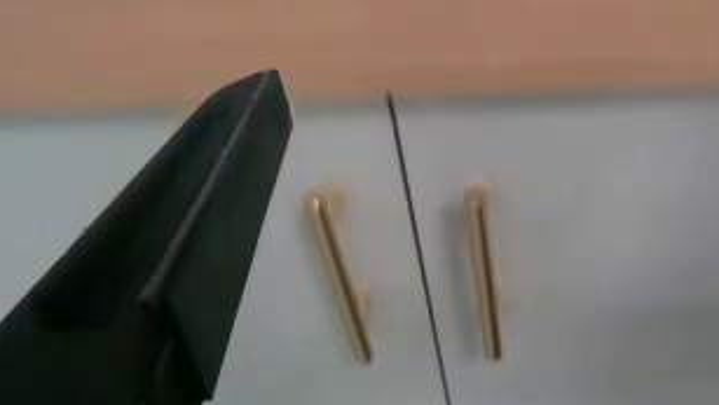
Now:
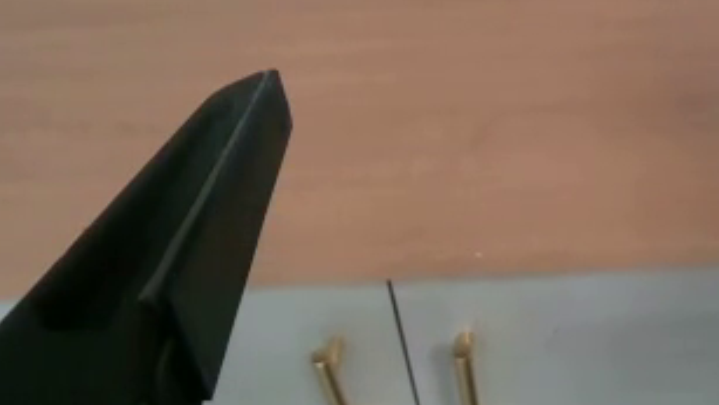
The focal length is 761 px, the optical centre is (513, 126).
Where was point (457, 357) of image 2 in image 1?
[469, 208]
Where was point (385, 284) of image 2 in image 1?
[386, 107]
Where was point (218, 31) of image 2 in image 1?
out of view
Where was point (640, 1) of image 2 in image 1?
out of view
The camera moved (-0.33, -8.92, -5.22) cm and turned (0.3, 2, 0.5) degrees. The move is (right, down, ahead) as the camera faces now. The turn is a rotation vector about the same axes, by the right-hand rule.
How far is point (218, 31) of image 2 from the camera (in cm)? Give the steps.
In image 1: out of view, so can't triangulate
Depth ≈ 54.1 cm
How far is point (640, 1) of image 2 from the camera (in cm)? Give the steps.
In image 1: out of view, so can't triangulate
Depth ≈ 55.8 cm
